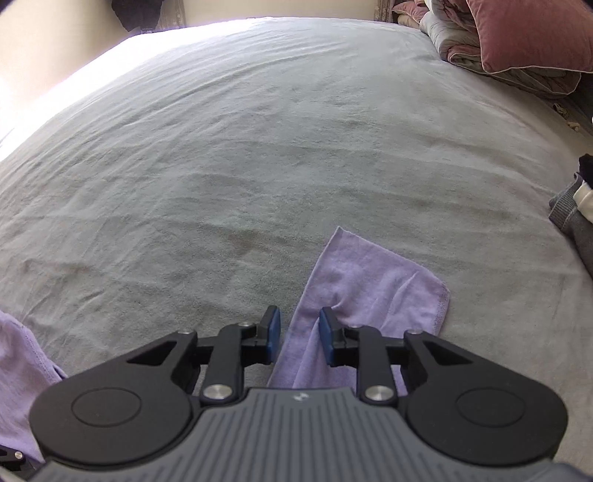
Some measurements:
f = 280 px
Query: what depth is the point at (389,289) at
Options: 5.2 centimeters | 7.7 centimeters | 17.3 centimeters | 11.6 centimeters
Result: 17.3 centimeters
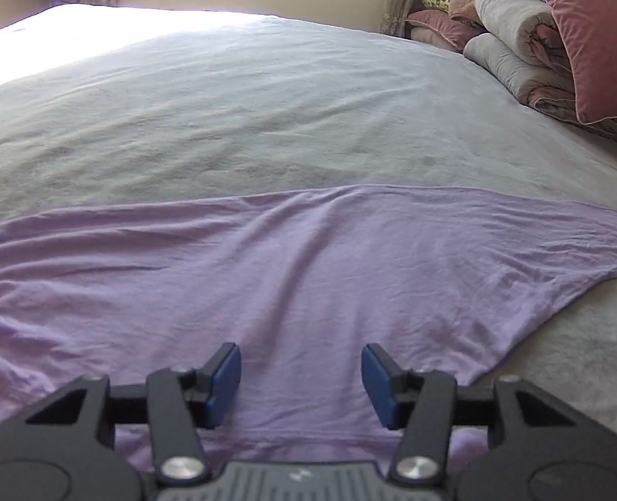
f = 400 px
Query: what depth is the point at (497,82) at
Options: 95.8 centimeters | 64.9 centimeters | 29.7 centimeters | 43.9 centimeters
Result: 95.8 centimeters
